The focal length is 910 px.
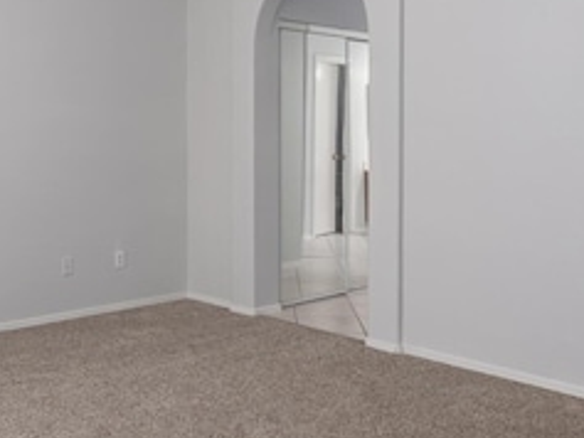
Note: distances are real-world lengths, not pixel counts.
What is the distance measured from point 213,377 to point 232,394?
28cm

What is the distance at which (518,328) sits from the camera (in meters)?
4.59

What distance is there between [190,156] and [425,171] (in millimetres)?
1940

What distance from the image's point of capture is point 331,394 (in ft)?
14.2

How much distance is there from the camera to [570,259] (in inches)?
171

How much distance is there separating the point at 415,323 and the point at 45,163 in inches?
93.6

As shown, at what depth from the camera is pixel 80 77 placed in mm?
5602

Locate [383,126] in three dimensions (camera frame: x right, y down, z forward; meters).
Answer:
(0.48, -0.50, 4.99)

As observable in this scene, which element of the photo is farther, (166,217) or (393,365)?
(166,217)

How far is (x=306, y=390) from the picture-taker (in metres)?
4.38

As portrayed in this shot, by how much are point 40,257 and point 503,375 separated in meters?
2.75

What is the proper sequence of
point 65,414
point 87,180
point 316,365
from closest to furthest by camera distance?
point 65,414 → point 316,365 → point 87,180

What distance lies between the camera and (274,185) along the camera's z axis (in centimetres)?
596

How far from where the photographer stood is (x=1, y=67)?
17.2 ft

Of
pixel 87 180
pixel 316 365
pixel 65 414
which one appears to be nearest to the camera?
pixel 65 414

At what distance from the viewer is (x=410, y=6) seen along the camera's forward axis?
481 cm

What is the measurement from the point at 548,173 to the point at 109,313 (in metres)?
2.87

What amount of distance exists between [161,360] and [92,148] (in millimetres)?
1595

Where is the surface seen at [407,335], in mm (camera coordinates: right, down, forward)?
(595, 609, 5046)

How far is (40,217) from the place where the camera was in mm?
5512

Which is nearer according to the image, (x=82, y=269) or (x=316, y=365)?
(x=316, y=365)

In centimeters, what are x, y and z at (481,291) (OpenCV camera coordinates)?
(91, 34, 470)
